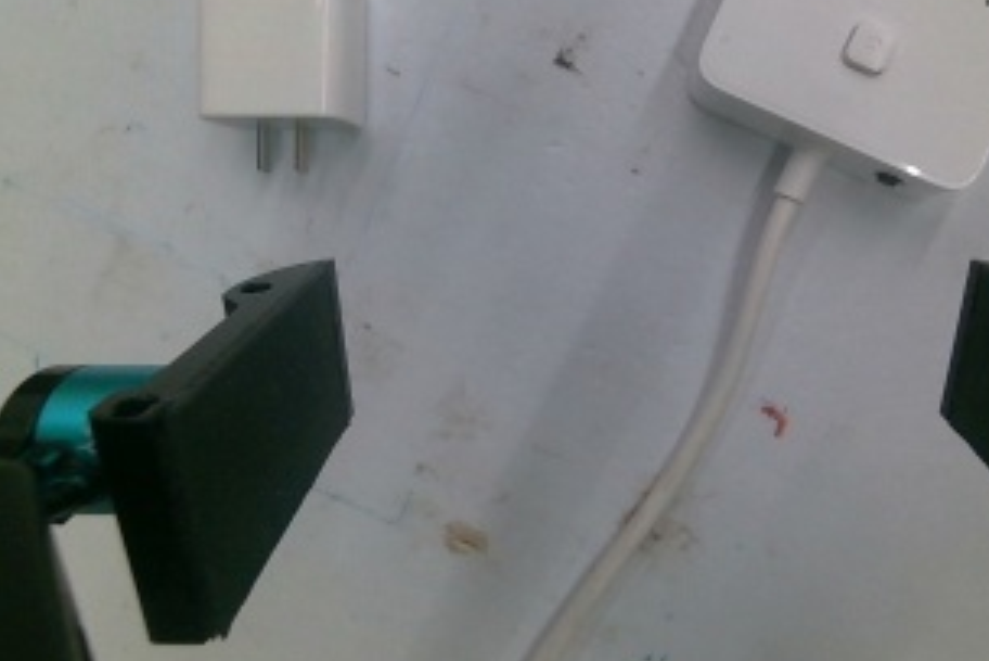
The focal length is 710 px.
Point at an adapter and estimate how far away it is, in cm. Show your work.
Pixel: (284, 40)
Opposite edges: (200, 63), (365, 63)
Size in the image = 365 − 200 = 165 px
Physical size ≈ 4.9 cm
Distance from the camera = focal length × physical size / size in the image = 710 × 4.9 / 165 = 21.1 cm
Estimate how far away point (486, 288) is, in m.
0.238
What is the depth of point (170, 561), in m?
0.068
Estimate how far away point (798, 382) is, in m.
0.231
